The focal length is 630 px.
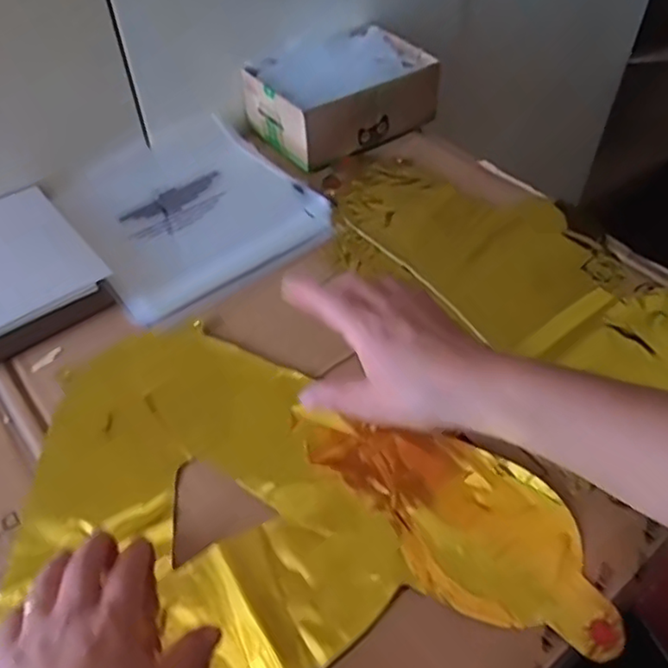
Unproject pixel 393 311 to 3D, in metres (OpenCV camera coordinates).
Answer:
(0.037, -0.014, 0.393)

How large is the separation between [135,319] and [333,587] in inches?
11.05

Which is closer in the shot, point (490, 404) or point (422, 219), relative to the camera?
point (490, 404)

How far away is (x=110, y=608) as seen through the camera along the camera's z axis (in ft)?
1.105

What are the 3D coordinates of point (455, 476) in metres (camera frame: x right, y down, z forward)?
(0.084, 0.099, 0.439)

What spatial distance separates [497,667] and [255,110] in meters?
0.592

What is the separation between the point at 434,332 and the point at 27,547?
0.300m

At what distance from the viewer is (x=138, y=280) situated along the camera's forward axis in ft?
1.851

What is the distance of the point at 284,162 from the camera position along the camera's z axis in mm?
682

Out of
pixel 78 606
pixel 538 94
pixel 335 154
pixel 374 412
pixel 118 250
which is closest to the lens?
pixel 78 606

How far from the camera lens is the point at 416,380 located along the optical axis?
1.242 ft

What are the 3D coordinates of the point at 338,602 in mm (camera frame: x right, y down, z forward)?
(3, 166, 388)

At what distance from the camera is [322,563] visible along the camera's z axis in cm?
40.3

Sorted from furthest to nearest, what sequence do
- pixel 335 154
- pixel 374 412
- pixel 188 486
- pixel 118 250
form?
pixel 335 154, pixel 118 250, pixel 188 486, pixel 374 412

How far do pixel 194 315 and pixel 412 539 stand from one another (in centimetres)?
26.5

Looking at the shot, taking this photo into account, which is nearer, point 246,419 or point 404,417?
point 404,417

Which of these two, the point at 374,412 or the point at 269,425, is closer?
the point at 374,412

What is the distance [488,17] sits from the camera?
113.1cm

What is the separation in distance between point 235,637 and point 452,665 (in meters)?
0.129

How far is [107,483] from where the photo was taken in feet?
1.453

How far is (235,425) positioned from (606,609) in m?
0.274

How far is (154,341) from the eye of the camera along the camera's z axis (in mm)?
520

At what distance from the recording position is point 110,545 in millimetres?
405
